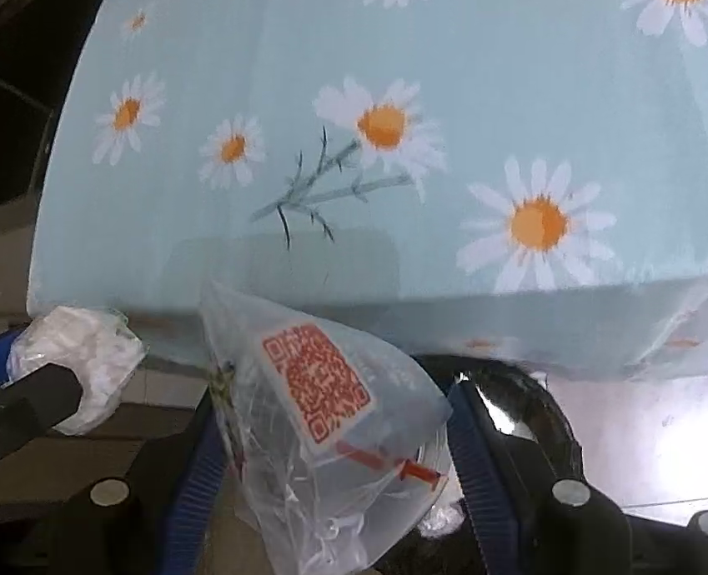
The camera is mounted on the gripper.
please estimate depth for point column 174, row 462
approximately 8.6 centimeters
How distant is point column 598, row 49 from point column 591, row 504?
approximately 17.1 centimeters
Is point column 630, row 99 more distant from the camera than 10 centimeters? (yes/no)
yes
What's the distance from my viewpoint to point column 598, row 49?
approximately 16.9 centimeters
In three-dimensional space, how far apart are point column 241, row 570 and point column 630, row 99?
approximately 125.2 centimeters
Depth of point column 610, row 532 from the viewer?
approximately 6.6 centimeters
Which is farther away in this picture, point column 591, row 504 or point column 241, row 570?
point column 241, row 570
